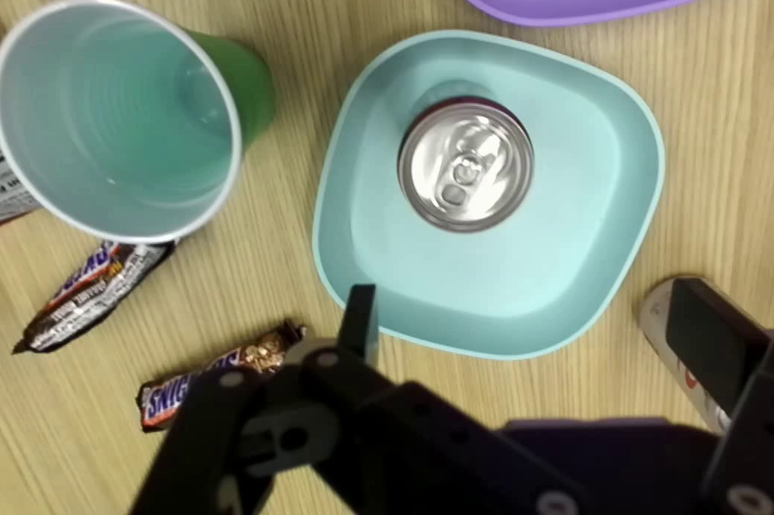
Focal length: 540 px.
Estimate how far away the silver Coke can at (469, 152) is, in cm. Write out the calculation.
Physical size ~ 5.8 cm
Opposite edges: (441, 228), (491, 94)
Size in pixels = sqrt((491 - 441)**2 + (228 - 94)**2) = 143 px
Depth = focal length * physical size / size in pixels = 540 * 5.8 / 143 = 21.9 cm
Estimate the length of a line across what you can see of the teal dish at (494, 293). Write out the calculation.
Physical size ~ 18.6 cm
Opposite edges: (327, 150), (640, 243)
Size in pixels = sqrt((640 - 327)**2 + (243 - 150)**2) = 327 px
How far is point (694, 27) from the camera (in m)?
0.299
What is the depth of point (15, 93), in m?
0.205
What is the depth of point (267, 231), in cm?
34.6
